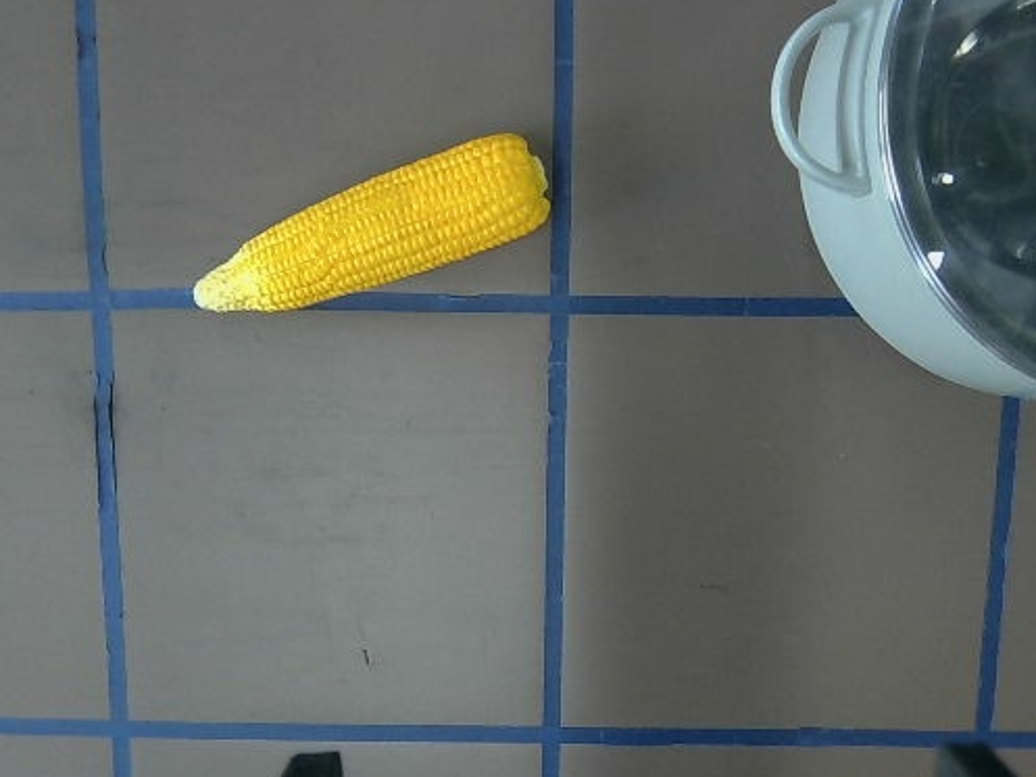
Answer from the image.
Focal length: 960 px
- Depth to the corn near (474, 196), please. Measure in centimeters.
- Roughly 45.2 centimeters from the viewpoint.
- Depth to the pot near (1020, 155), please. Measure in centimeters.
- Roughly 43.4 centimeters from the viewpoint.
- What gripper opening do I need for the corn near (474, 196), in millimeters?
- Around 47 millimeters across.
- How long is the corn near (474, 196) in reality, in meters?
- 0.185 meters end to end.
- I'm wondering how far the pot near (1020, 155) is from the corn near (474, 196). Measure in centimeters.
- Around 24.9 centimeters, point to point.
